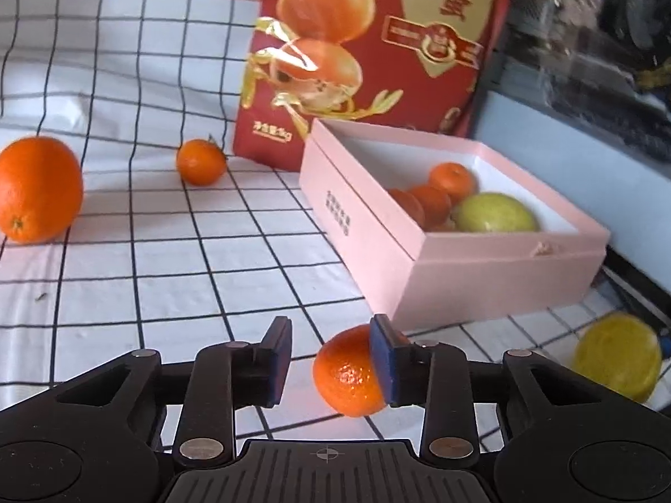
Prompt: Tell me if the mandarin at (200, 157) would slide into a 9.4 cm opening without touching the sides. Answer in JSON.
Response: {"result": true}

Prompt: What's the distance from my viewpoint to the mandarin at (200, 157)? Measure in centimetres. No need to be exact. Answer in JSON.
Response: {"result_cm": 35}

Prompt: Guess how far the lemon at (618, 351) is from the lens. Measure in centimetres. No need to be exact. Answer in JSON.
Response: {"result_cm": 19}

Prompt: How far is the pink box from me, looking through this camera? Measure in centimetres. No need to be exact. Answer in JSON.
Response: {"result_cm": 23}

